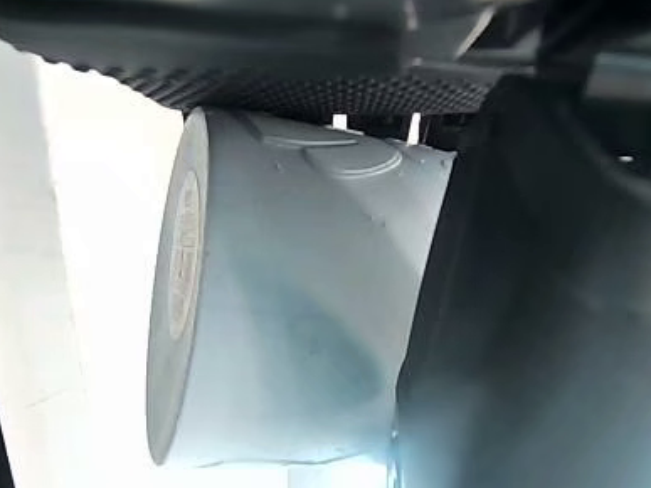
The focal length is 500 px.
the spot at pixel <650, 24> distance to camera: 5 centimeters
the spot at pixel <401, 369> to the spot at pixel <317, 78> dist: 4 centimeters
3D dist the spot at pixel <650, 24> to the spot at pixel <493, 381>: 4 centimeters
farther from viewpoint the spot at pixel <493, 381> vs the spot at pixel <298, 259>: the spot at pixel <298, 259>
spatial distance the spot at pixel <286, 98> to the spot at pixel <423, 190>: 3 centimeters
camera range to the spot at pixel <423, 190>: 9 centimeters
